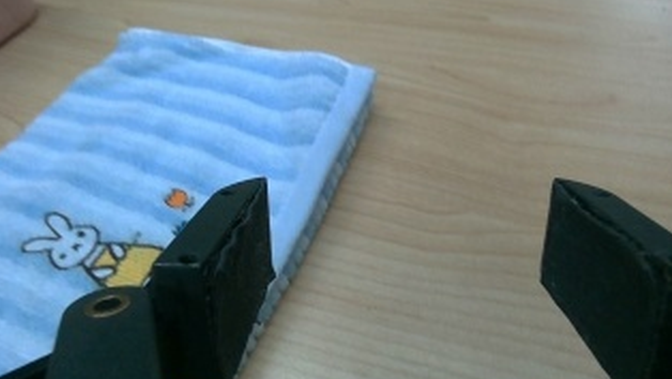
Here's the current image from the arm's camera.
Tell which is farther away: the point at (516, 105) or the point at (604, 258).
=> point at (516, 105)
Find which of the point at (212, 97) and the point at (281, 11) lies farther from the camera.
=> point at (281, 11)
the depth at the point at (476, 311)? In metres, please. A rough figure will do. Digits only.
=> 0.17
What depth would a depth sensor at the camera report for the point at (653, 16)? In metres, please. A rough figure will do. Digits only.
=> 0.27
